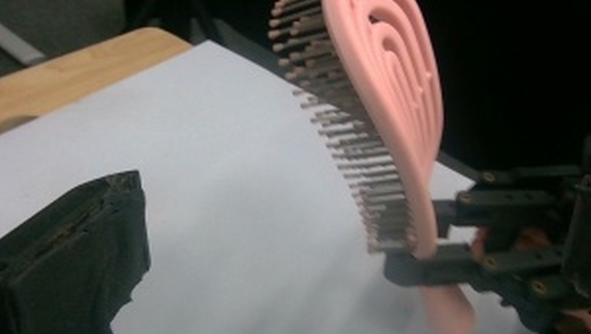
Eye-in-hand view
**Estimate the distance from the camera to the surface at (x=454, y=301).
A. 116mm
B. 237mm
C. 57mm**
B

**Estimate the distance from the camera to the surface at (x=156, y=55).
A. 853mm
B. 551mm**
B

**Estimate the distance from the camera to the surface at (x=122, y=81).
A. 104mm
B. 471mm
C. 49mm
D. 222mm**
B

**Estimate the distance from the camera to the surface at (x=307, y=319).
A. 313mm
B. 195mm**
A

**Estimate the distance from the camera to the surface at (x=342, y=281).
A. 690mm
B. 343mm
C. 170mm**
B

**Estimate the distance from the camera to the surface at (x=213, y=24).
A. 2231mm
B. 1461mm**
B

